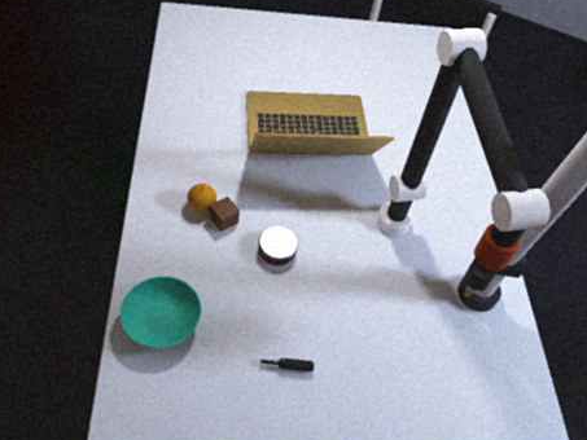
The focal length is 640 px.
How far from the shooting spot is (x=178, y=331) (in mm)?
1281

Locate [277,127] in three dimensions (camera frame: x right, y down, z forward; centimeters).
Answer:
(-4.0, -23.8, 162.7)

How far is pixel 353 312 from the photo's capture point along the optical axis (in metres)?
1.358

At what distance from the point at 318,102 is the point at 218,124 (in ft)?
0.909

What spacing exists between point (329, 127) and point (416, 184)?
374mm

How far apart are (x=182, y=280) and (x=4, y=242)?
4.107 ft

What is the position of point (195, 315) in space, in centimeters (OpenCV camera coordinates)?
(-19.6, 18.8, 128.8)

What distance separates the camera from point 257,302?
1.346 m

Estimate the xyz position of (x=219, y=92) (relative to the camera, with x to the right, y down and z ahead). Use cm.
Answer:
(-19.7, -34.1, 169.4)

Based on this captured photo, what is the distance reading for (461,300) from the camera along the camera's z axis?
139.9 cm

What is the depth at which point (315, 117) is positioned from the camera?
1665 mm

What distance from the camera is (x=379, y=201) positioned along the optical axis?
5.060 ft

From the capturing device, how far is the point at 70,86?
9.054ft

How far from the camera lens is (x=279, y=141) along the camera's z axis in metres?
1.450

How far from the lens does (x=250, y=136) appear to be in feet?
5.247
